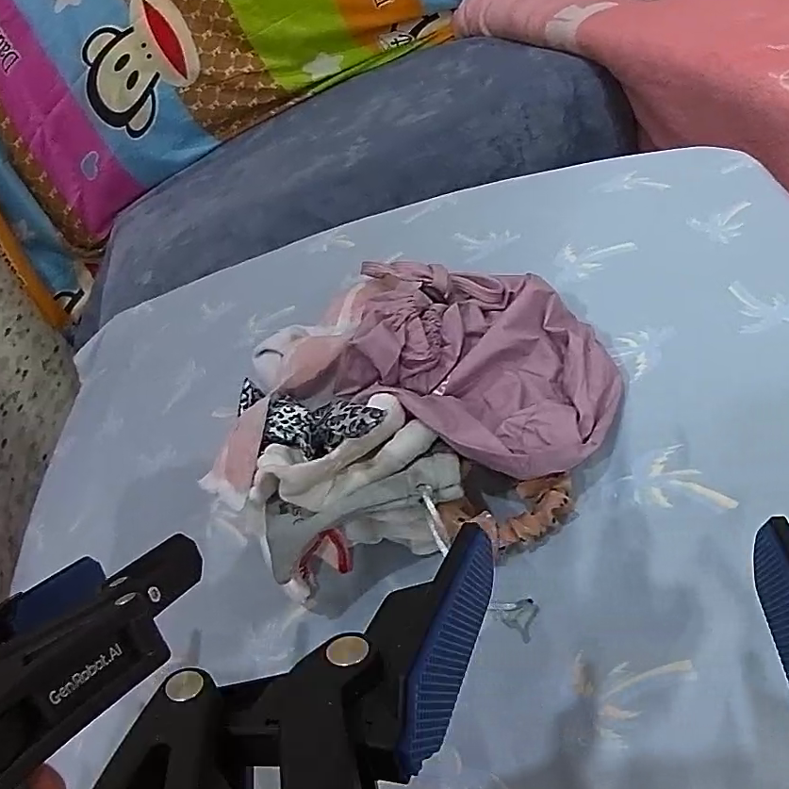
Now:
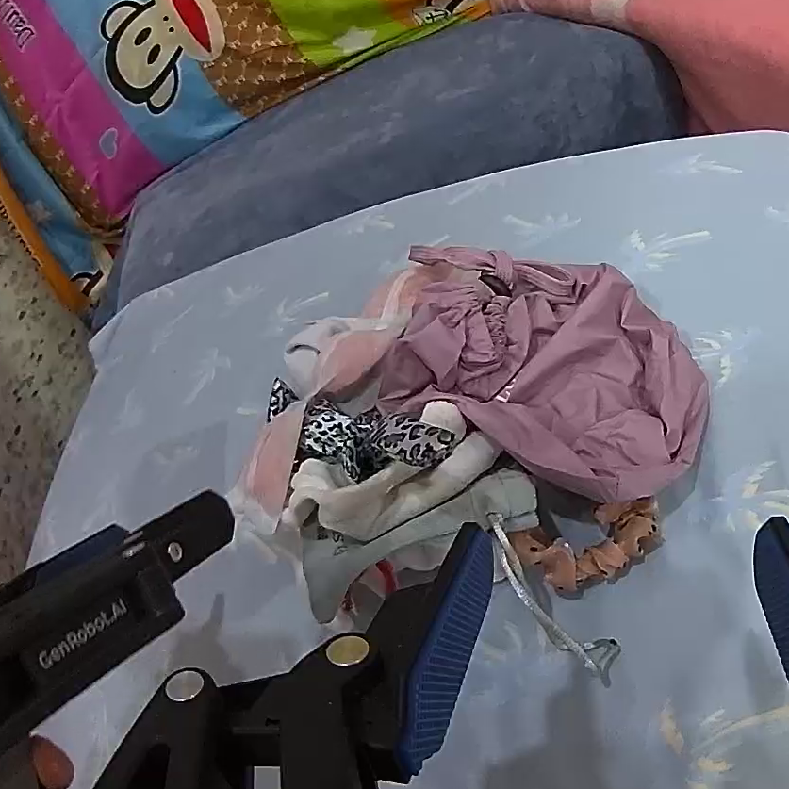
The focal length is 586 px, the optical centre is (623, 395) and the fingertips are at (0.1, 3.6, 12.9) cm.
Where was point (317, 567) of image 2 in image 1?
[278, 538]
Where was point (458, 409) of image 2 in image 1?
[397, 400]
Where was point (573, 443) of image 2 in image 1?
[496, 428]
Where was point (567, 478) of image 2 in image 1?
[487, 456]
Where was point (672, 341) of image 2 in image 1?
[588, 340]
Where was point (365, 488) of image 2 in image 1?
[318, 465]
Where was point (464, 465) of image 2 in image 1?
[402, 447]
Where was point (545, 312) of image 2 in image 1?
[476, 317]
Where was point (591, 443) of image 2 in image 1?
[512, 428]
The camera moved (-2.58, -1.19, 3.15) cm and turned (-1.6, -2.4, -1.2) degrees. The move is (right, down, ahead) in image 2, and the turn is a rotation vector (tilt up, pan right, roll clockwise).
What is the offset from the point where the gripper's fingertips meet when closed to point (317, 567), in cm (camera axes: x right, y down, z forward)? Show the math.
Match in image 1: (278, 538)
Lens distortion: noticeable, but triangulation still works here
With the camera's turn undone = (278, 538) rotated by (1.6, 2.4, 1.2) degrees = (310, 511)
Shift in y = 511 - 567 = -56 px
Pixels from centre = 511 - 395 = 116 px
Depth = (focal length * move down - pixels from centre * move ahead) / shift = (586 * (-1.19) - 116 * 3.15) / (-56) = (-697.34 - 365.4) / (-56) = -1062.74 / (-56) = 19.0 cm
Right of the camera: about -11.5 cm
Down from the camera: about 6.4 cm
From the fingertips = (right, down, depth) - fingertips = (-11.5, 6.4, 19.0) - (0.1, 3.6, 12.9) = (-11.6, 2.8, 6.1) cm
Between the fingers? no
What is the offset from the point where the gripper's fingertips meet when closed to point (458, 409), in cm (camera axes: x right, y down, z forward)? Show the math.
Match in image 1: (397, 400)
Lens distortion: too large to triangulate
Estimated depth: about 20.9 cm
Right of the camera: about -6.1 cm
Down from the camera: about 0.5 cm
From the fingertips = (right, down, depth) - fingertips = (-6.1, 0.5, 20.9) - (0.1, 3.6, 12.9) = (-6.2, -3.1, 8.0) cm
Between the fingers? no
